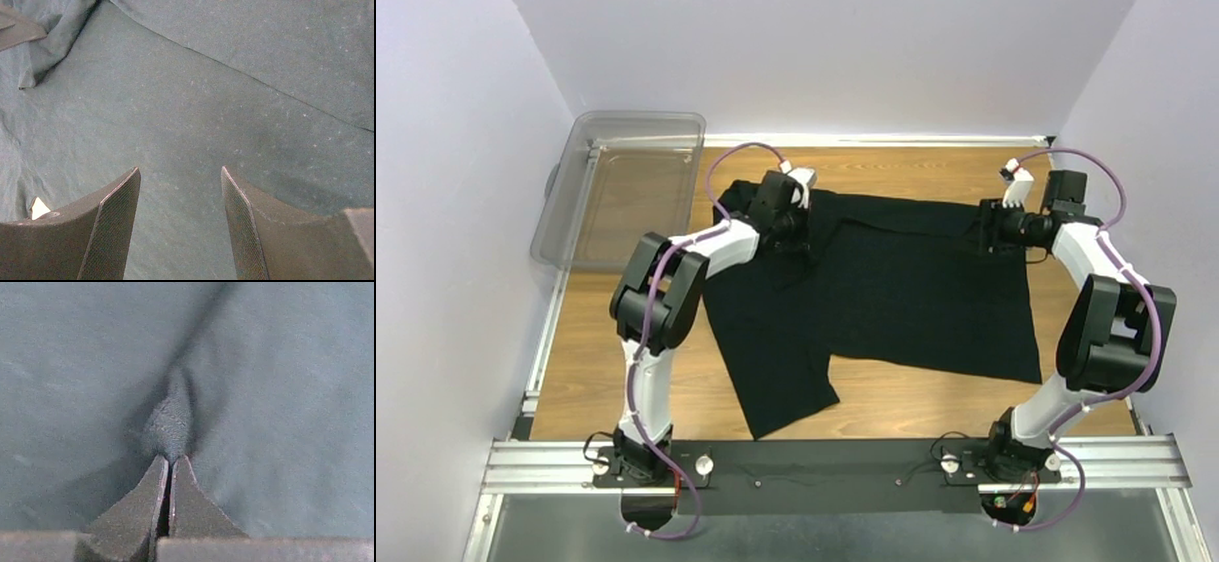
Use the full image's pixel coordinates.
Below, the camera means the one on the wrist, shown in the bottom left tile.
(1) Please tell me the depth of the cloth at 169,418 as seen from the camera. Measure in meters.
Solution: Looks like 0.166 meters.
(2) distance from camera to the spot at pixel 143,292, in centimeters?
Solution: 16.2 centimeters from the camera.
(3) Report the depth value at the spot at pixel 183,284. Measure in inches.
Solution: It's 6.5 inches away.
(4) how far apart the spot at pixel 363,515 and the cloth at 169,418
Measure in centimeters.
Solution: Somewhere around 11.5 centimeters.
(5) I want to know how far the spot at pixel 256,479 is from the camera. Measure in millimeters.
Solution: 186 millimeters.
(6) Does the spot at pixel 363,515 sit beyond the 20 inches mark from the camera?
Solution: nope
